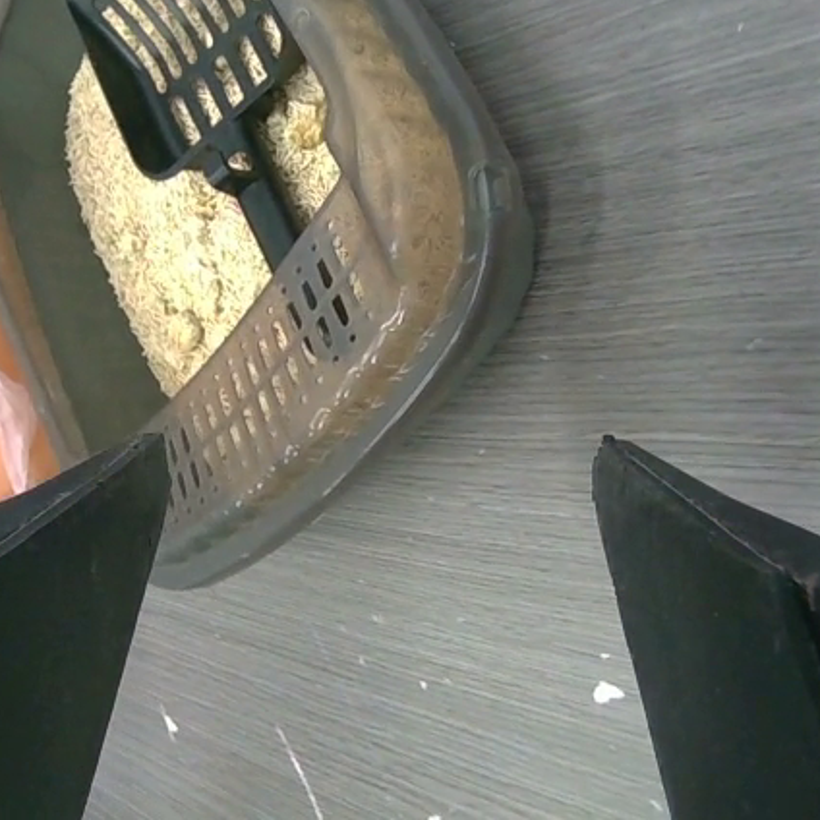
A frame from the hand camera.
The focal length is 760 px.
(1) Someone facing the camera is told to glance toward the black slotted scoop at <192, 51>. With 12 o'clock straight ahead, should they glance nearer 9 o'clock or 3 o'clock?
Solution: 3 o'clock
(2) Does the left side of the frame lie nearer to the black slotted scoop at <192, 51> than the right side does?
Solution: yes
